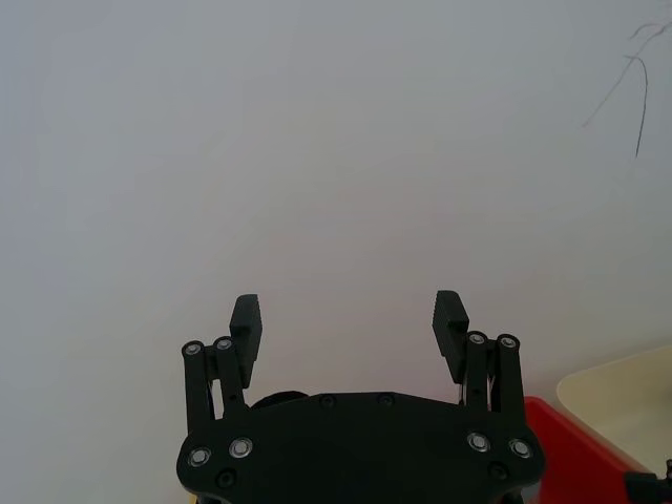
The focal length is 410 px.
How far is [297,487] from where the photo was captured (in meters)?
0.098

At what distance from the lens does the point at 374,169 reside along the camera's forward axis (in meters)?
0.390

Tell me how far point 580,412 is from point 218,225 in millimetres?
451

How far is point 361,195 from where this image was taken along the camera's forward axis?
0.393 metres

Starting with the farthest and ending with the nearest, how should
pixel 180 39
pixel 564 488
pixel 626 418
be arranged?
pixel 626 418 > pixel 564 488 > pixel 180 39

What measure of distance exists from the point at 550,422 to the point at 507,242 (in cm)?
18.5

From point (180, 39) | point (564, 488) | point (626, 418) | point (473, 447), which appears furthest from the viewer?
point (626, 418)

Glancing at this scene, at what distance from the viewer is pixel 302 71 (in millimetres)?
354

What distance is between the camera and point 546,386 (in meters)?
0.508

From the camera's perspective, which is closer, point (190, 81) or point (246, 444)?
point (246, 444)

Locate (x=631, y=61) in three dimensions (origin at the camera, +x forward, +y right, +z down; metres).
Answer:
(0.411, 0.298, -0.193)

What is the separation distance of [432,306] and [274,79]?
0.272 m

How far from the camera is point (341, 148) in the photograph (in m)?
0.377

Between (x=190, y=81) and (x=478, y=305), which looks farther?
(x=478, y=305)

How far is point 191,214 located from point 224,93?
0.105 m

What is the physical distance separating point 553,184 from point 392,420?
1.305 feet

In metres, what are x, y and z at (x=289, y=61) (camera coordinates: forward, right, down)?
(0.350, -0.039, -0.163)

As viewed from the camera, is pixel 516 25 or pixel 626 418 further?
pixel 626 418

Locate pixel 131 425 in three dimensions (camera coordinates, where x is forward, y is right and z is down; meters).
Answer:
(0.372, -0.185, 0.156)

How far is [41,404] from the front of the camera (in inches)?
13.85

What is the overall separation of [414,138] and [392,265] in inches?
4.93

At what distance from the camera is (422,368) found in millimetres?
455

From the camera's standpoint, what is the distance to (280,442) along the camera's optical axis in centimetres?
11.4
